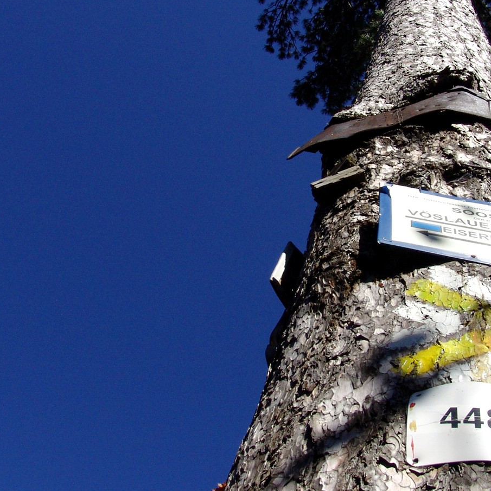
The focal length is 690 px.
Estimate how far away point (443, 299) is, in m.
0.79
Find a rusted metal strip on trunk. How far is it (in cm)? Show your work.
Location: (401, 116)
Edge pixels: (288, 154), (482, 97)
Size in pixels = sqrt((482 - 288)**2 + (154 - 97)**2) = 202 px
True size ~ 36.0 cm
Distance = focal length * true size / size in pixels = 690 * 36.0 / 202 = 123.0 cm
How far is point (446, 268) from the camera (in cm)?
83.0
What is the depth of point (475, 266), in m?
0.83
